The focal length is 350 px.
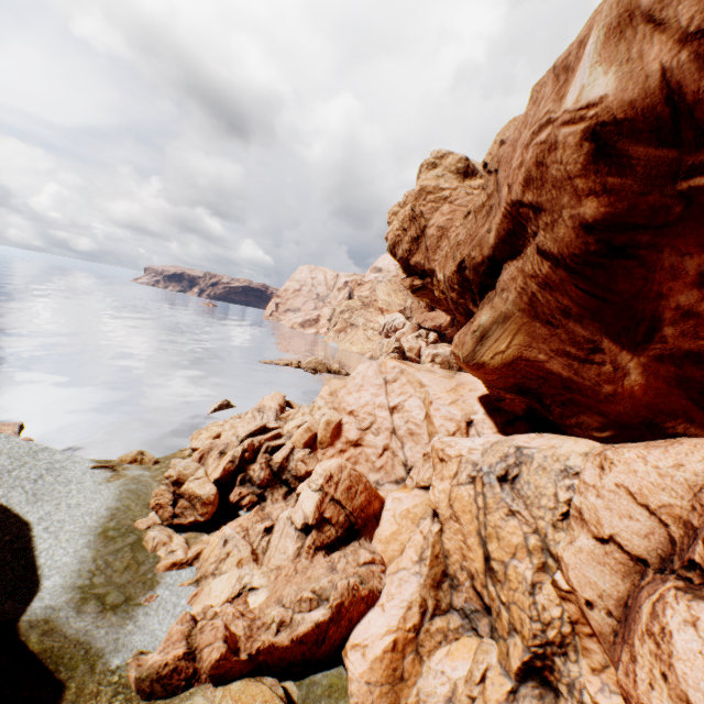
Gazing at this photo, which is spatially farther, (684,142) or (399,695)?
(399,695)

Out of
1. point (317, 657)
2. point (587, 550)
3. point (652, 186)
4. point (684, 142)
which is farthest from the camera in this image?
point (317, 657)

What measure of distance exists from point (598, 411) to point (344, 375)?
57.8 meters

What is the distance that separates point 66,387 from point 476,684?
4162 centimetres

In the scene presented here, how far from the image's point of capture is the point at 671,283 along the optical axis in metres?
8.98

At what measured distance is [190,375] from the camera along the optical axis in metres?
48.6

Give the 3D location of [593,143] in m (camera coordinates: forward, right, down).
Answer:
(8.61, 5.91, -5.10)

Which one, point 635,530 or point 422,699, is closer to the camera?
point 635,530

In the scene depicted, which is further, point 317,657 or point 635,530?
point 317,657

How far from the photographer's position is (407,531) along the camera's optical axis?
53.5ft

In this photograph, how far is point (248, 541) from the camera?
55.4 ft

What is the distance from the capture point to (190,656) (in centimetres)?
1138

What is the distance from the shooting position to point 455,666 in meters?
12.4

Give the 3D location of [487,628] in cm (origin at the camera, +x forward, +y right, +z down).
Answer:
(1266, 489, 995)

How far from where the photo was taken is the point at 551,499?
11.5 m

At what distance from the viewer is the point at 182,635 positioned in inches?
461

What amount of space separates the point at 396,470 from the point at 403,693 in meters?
9.73

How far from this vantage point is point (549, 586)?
36.1ft

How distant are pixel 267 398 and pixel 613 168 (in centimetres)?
2370

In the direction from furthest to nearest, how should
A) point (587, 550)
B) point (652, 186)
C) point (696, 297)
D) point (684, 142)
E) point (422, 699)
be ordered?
point (422, 699) → point (587, 550) → point (696, 297) → point (652, 186) → point (684, 142)

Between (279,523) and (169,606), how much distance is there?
5.13 m

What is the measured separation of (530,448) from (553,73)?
41.0 ft

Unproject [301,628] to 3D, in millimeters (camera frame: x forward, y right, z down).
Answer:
(12688, -1804, 9972)
